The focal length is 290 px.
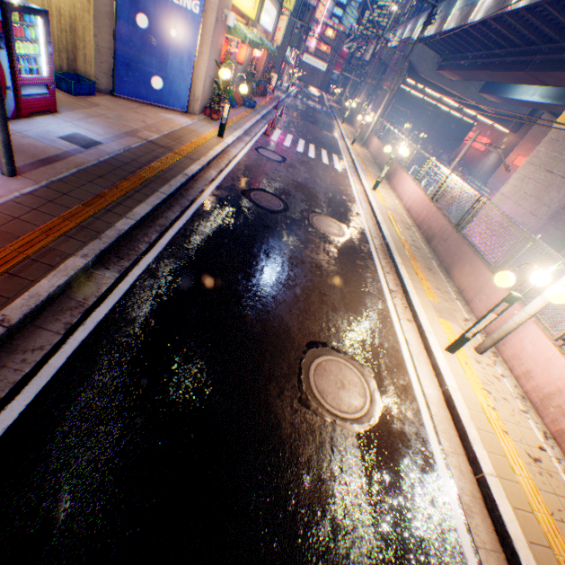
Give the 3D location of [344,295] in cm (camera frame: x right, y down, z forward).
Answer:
(140, 28, 647)

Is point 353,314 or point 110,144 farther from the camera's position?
point 110,144

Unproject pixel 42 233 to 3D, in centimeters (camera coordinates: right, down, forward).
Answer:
(-354, -72, 424)

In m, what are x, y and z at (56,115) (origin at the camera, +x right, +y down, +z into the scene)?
(-5.77, -4.27, 7.31)

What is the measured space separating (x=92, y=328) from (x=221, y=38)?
13028 millimetres

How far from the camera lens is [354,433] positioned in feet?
13.0

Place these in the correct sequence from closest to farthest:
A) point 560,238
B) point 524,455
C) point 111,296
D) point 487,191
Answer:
point 111,296 → point 524,455 → point 560,238 → point 487,191

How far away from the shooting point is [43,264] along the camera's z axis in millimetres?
3869

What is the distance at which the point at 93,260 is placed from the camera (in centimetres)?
431

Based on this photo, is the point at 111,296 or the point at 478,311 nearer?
the point at 111,296

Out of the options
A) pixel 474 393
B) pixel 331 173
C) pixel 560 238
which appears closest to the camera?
pixel 474 393

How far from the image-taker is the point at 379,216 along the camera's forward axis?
36.8 feet

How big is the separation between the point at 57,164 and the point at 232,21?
31.5ft

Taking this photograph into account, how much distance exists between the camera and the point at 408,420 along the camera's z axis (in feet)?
14.7

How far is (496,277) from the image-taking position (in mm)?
4812

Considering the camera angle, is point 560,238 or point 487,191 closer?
point 560,238

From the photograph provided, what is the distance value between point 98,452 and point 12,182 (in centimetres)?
479

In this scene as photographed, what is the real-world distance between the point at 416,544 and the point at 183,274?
4.81 meters

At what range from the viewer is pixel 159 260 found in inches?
200

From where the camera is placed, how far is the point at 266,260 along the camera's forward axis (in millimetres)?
6322

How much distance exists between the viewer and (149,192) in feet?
20.4

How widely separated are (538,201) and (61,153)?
42.2ft

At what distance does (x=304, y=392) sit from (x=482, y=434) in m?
2.99
